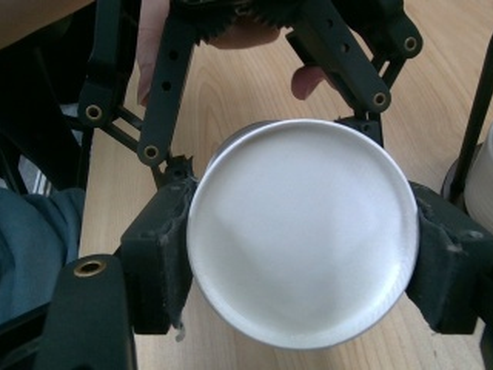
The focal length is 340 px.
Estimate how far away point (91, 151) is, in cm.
33.4
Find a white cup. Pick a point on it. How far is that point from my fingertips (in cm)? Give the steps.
Where the fingertips would meet: at (290, 204), depth ≈ 11.2 cm
White cup: at (304, 227), depth ≈ 8.3 cm
Forward = object depth - fingertip depth = 8.3 - 11.2 = -2.9 cm
Right of the fingertips ≈ 0.1 cm
Down from the fingertips ≈ 0.4 cm
Straight-line distance = √(forward² + right² + down²) = √((-2.9)² + 0.1² + 0.4²) = 2.9 cm
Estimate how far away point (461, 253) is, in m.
0.069
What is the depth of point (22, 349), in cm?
6.1
